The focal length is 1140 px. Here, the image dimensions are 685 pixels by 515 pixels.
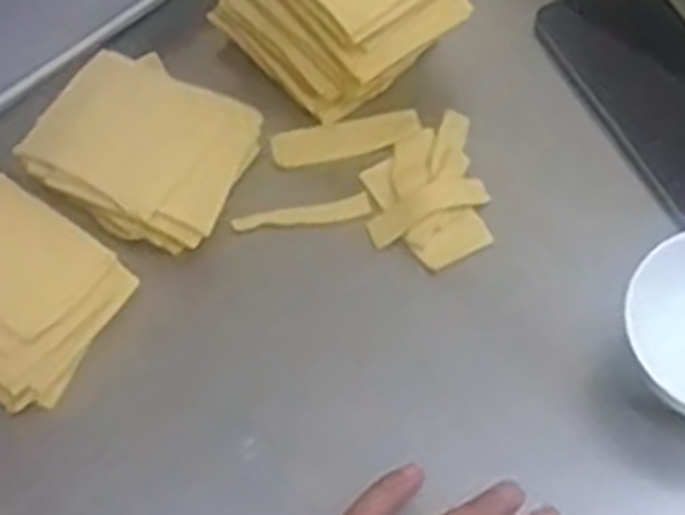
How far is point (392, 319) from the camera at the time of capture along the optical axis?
1.928ft

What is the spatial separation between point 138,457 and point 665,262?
0.270m

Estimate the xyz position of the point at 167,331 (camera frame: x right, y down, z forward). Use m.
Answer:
(-0.091, 0.038, 0.587)

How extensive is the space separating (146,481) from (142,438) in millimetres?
22

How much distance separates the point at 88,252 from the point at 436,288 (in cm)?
18.0

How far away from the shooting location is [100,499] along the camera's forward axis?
0.546 m

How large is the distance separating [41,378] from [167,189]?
0.116 meters

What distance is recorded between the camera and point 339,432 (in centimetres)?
56.0

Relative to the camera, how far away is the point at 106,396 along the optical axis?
0.574 metres

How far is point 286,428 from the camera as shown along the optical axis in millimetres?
560

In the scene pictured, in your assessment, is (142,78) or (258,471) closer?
(258,471)

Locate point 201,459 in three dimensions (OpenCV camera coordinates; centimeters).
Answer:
(-6.9, 9.8, 55.4)

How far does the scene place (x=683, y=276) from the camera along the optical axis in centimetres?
54.1

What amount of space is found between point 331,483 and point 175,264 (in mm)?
142

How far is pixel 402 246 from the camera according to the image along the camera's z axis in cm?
60.7

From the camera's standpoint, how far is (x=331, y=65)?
0.609 m

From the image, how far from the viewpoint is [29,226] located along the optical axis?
1.852ft

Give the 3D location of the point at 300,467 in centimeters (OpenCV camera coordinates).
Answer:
(-2.0, 10.2, 55.5)

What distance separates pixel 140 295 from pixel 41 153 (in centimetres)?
9.4
